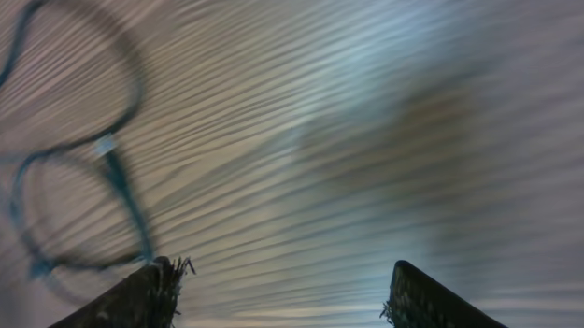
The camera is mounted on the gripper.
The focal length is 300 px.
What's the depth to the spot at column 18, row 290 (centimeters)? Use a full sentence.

From the viewpoint of this photo, the spot at column 18, row 290 is 32.8 centimeters away.

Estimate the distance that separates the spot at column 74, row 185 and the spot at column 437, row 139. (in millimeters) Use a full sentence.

The segment joining the spot at column 74, row 185 and the spot at column 437, row 139 has a length of 282 millimeters.

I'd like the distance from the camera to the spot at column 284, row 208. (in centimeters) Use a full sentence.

The camera sees the spot at column 284, row 208 at a depth of 19.5 centimeters.

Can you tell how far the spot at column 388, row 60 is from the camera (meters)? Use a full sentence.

Relative to the camera, the spot at column 388, row 60 sits at a depth of 0.154 meters.

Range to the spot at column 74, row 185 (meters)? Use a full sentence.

The spot at column 74, row 185 appears at a camera distance of 0.256 meters.

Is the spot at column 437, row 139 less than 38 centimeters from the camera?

Yes

